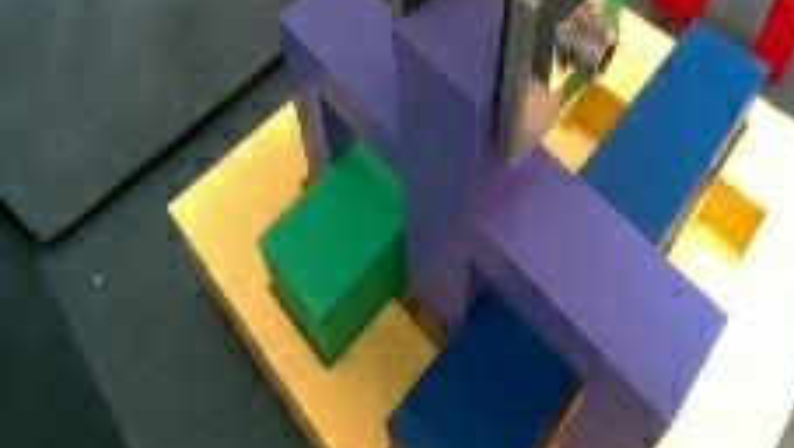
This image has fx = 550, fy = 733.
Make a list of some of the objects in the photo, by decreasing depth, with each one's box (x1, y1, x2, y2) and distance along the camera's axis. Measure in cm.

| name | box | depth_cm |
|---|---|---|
| blue block | [581, 21, 766, 248] | 22.0 |
| green block | [259, 144, 406, 364] | 19.6 |

